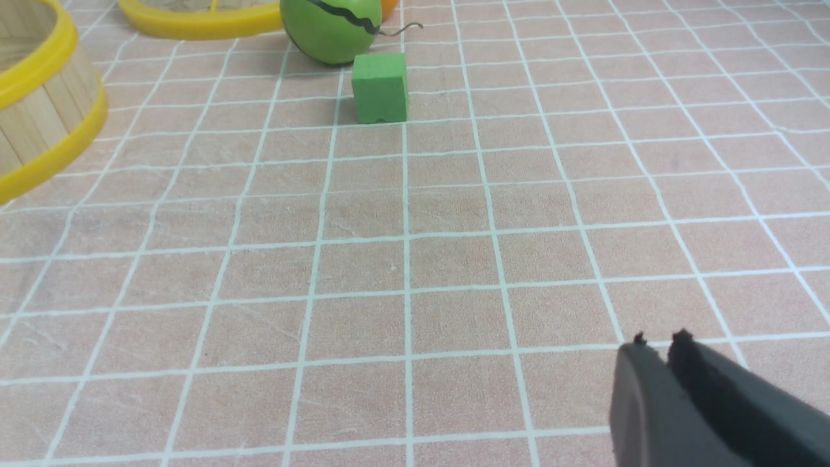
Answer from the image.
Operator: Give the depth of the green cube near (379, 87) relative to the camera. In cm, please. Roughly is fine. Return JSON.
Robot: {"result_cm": 39}
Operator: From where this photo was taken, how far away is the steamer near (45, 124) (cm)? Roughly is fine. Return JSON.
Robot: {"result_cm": 37}
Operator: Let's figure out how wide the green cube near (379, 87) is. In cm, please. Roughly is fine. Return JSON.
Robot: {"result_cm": 4}
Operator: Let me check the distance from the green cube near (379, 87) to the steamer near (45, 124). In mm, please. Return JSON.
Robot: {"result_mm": 208}
